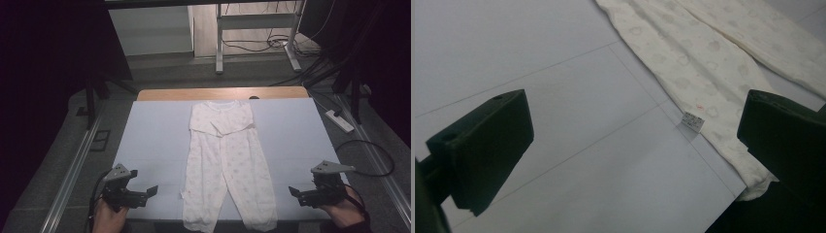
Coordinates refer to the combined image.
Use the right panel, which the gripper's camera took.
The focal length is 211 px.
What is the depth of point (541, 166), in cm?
16.5
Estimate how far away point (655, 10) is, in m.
0.278
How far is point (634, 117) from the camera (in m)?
0.202
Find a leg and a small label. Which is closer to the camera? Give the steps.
Leg: pixel (706, 62), depth ≈ 25.3 cm
Small label: pixel (693, 120), depth ≈ 19.4 cm
Depths: 19.4 < 25.3
Answer: small label
